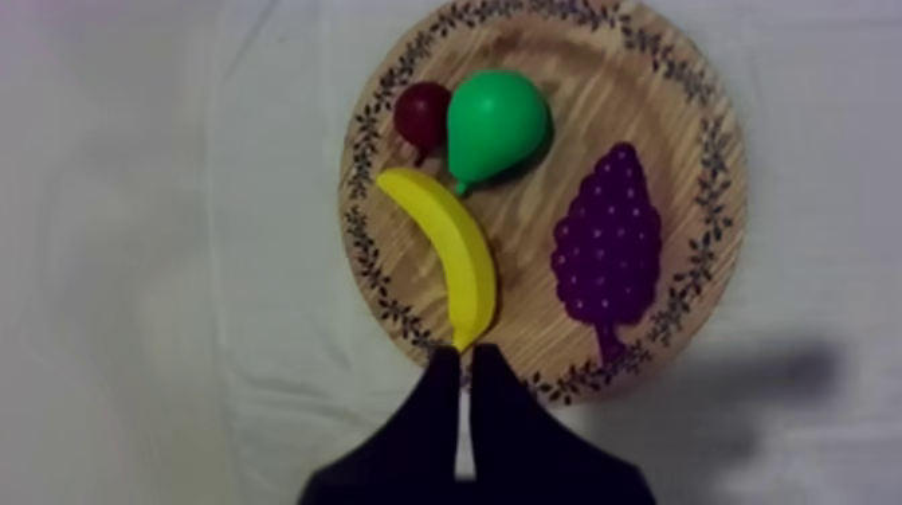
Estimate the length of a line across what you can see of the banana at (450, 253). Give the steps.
Actual span ≈ 13.4 cm
Opposite edges: (411, 169), (487, 329)
Span in pixels = √((487 − 411)² + (329 − 169)²) = 177 px
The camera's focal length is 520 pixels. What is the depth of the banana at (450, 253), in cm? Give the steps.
Depth = focal length × actual span / span in pixels = 520 × 13.4 / 177 = 39.4 cm
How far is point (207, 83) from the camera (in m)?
0.57
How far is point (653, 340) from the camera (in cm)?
32.8
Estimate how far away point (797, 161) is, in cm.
28.4
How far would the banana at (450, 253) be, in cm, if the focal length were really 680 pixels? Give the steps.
Depth = focal length × actual span / span in pixels = 680 × 13.4 / 177 = 51.5 cm
